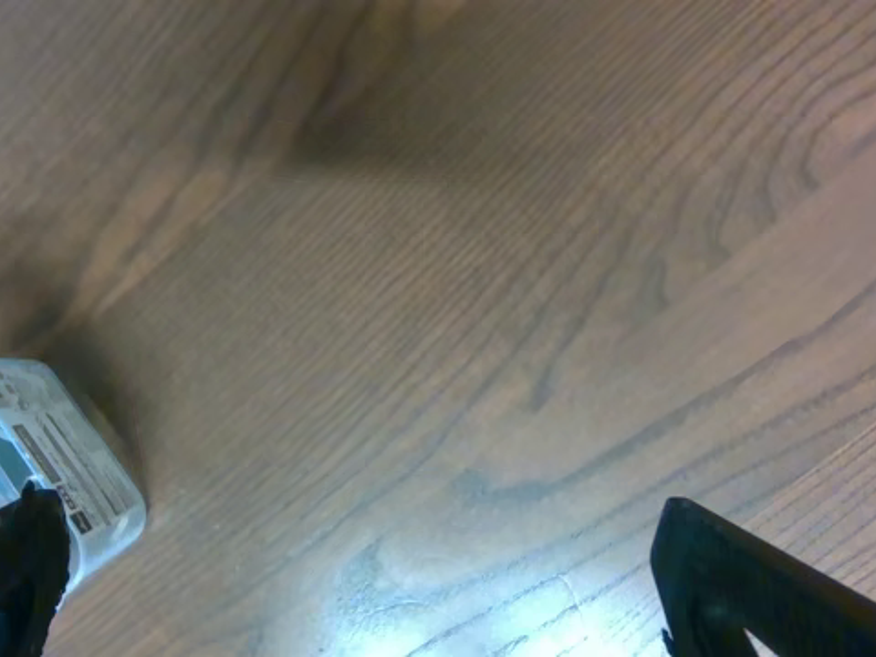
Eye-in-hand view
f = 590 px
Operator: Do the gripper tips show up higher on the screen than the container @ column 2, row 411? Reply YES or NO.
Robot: NO
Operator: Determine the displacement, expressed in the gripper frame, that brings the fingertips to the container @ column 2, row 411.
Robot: 15.0 centimeters left, 6.4 centimeters down and 13.6 centimeters forward
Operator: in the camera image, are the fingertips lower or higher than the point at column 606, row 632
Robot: higher
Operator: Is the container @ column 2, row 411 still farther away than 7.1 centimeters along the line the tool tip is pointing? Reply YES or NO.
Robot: YES
